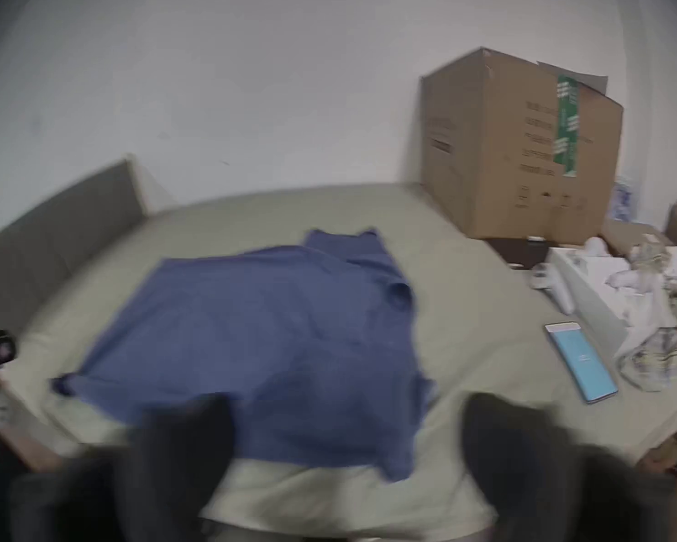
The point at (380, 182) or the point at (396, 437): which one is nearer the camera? point at (396, 437)
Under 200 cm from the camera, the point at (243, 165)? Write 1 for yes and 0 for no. 1
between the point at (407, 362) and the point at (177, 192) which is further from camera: point at (177, 192)
